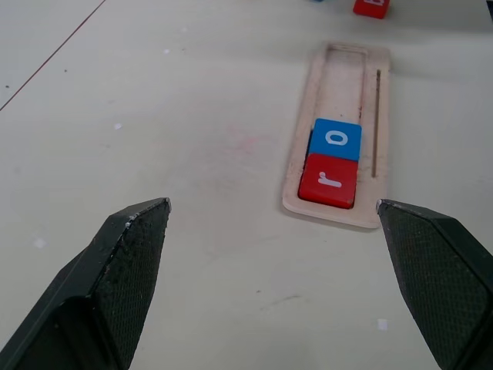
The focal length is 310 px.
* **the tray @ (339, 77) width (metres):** 0.062
